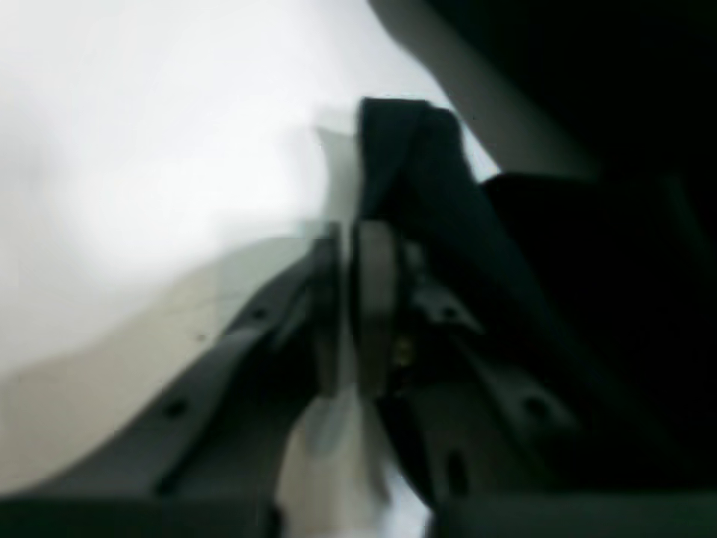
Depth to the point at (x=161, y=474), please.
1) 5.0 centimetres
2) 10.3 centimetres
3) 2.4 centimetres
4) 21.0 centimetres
1
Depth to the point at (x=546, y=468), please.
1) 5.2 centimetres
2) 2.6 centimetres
1
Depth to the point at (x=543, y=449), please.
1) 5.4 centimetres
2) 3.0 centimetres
1
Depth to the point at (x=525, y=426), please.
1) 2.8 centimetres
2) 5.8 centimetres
2
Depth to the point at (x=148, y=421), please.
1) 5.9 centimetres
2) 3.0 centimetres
1
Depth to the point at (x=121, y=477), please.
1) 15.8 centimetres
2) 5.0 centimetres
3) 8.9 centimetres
2
